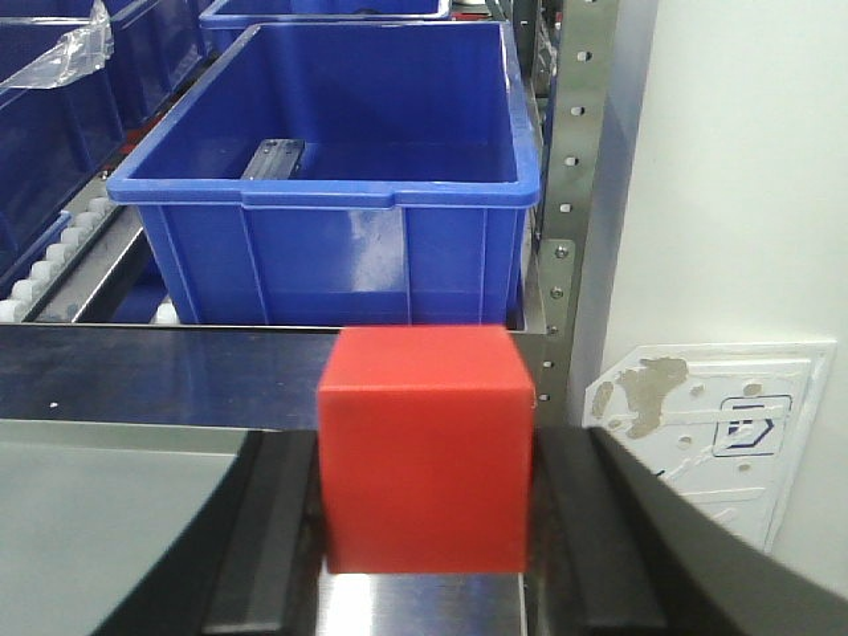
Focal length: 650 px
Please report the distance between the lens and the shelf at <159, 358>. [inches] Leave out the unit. 21.8
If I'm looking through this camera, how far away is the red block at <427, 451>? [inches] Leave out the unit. 4.2
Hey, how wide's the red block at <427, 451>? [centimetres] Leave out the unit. 3.4
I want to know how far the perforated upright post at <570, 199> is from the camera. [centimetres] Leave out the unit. 67.5
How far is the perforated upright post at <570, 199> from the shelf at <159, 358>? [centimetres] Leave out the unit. 42.2
